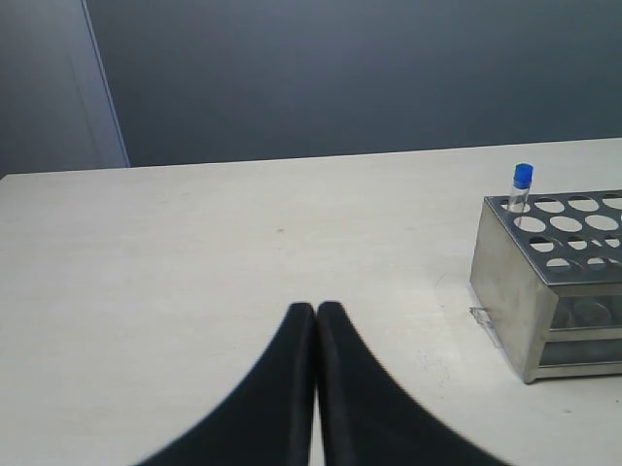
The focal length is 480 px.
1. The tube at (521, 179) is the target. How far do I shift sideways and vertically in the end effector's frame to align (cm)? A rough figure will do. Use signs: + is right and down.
(16, 4)
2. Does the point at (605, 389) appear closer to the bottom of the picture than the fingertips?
yes
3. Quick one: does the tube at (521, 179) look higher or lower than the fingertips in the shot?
higher
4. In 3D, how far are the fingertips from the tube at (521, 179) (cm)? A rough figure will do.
31
